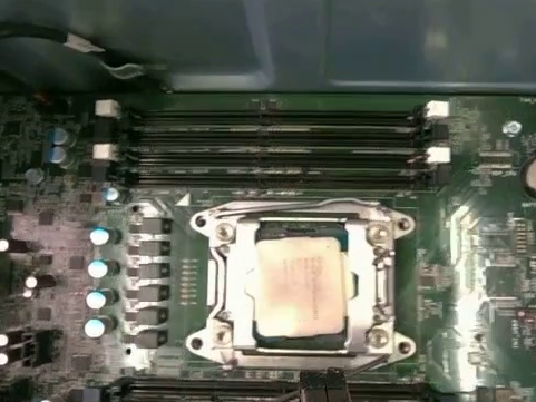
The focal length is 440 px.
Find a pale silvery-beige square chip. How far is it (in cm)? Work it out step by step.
Pixel: (301, 291)
Edge pixels: (301, 237), (301, 336)
Apparent span = 336 − 237 = 99 px
Physical span ≈ 4.3 cm
Depth = focal length × physical span ÷ apparent span = 440 × 4.3 ÷ 99 = 19.1 cm
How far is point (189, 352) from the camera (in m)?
0.201
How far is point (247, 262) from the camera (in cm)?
19.8
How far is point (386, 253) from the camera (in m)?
0.199
